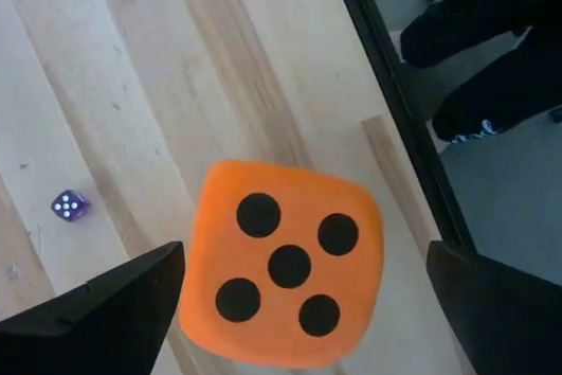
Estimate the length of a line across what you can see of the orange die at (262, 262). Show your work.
Physical span ≈ 7.5 cm
Opposite edges: (192, 249), (378, 285)
Apparent span = √((378 - 192)² + (285 - 249)²) = 189 px
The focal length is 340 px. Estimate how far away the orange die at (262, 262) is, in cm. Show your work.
Depth = focal length · physical span / apparent span = 340 · 7.5 / 189 = 13.5 cm
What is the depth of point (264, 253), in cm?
13.0
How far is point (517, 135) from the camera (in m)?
1.179
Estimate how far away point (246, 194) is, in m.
0.130
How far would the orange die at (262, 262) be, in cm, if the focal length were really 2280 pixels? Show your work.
Depth = focal length · physical span / apparent span = 2280 · 7.5 / 189 = 90.5 cm
